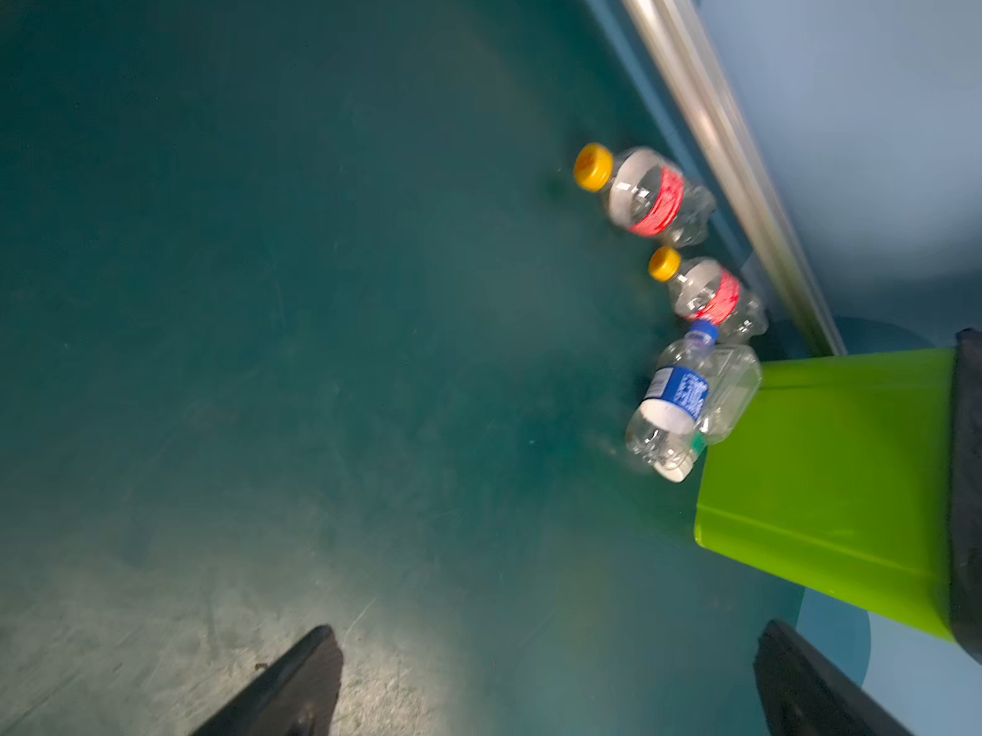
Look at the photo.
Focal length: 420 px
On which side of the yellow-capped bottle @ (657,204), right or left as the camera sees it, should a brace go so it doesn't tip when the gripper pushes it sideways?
right
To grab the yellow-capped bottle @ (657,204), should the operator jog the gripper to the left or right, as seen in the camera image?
right
